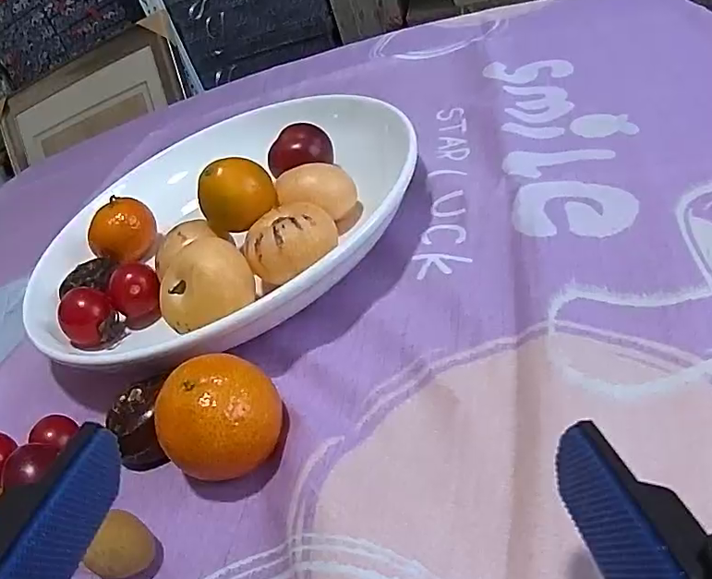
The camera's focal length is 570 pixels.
The depth of the purple cloth at x=623, y=314 is 20.4 centimetres.
In this photo, of point x=622, y=377 and point x=554, y=30, the more distant one is point x=554, y=30.
The depth of the mandarin at x=219, y=416 is 18.6 centimetres.
The camera depth at point x=268, y=34 is 128.4 centimetres.
The camera is separated from point x=109, y=279 by 30.9 centimetres.
